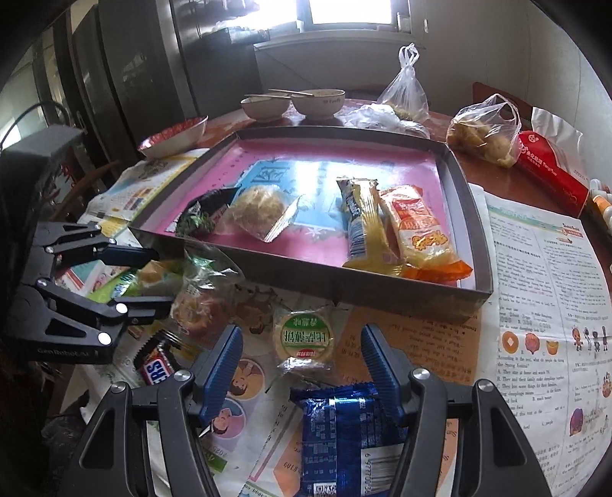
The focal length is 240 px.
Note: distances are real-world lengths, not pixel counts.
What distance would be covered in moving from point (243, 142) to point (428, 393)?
0.368 meters

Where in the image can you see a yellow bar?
(363, 229)

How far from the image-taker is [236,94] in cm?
91.6

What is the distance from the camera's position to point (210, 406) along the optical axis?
0.222 ft

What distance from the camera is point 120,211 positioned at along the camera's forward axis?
0.935 feet

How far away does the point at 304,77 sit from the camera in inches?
38.84

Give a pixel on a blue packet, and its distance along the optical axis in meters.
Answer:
(344, 440), 0.085 meters

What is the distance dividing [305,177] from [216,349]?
0.204 metres

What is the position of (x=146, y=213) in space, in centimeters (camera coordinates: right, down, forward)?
(-16.6, -5.8, 20.3)

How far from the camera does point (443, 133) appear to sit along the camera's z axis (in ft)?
1.192

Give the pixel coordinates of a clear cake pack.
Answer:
(260,210)

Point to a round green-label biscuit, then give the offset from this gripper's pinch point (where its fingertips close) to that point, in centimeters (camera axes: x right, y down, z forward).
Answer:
[304,338], offset (-0.1, 0.1, -0.9)

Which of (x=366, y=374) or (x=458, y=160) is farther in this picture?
(x=458, y=160)

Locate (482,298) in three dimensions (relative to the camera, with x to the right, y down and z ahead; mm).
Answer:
(103, 18, 106)

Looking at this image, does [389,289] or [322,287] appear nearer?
[389,289]

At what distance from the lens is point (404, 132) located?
27.6 cm

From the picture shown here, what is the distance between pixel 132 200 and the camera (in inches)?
11.63

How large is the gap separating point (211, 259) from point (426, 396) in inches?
5.33

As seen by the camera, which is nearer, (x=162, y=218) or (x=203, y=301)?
(x=203, y=301)

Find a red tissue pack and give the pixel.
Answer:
(551, 176)

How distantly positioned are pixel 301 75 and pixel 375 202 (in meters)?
1.307

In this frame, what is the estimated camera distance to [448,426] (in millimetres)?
95

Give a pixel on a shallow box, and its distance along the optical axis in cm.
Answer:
(465, 294), 10.8 cm
